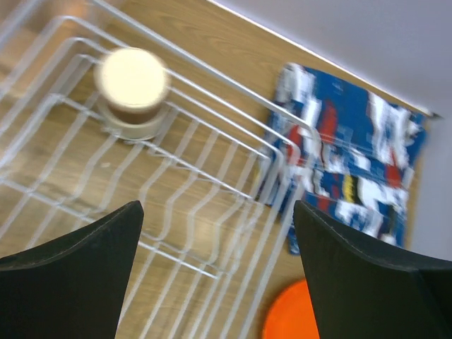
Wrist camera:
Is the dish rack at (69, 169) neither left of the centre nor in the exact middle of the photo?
No

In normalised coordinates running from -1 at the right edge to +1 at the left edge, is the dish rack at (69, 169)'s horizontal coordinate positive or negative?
Positive

